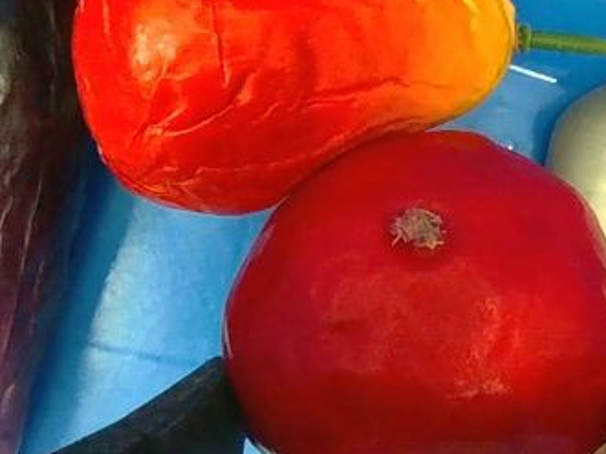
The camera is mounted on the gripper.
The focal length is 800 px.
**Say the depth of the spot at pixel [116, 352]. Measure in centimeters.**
18.8 centimeters.

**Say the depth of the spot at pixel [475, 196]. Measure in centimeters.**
12.1 centimeters.

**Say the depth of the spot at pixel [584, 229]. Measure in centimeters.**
12.3 centimeters.

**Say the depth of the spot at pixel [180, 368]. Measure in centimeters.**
18.8 centimeters.

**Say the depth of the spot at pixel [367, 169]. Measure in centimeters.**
12.7 centimeters.

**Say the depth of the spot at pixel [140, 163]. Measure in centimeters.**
12.9 centimeters.

